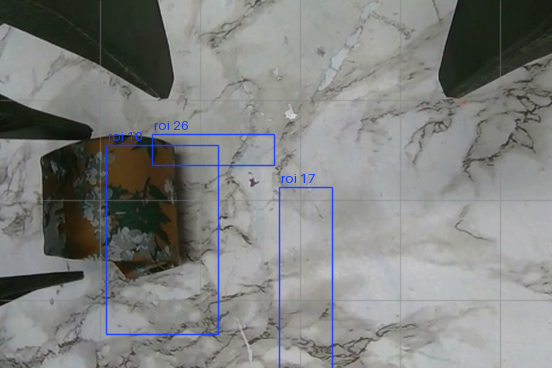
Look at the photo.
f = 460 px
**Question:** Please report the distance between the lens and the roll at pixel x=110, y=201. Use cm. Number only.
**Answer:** 25.5

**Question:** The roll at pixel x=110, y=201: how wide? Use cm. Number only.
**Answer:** 8.6

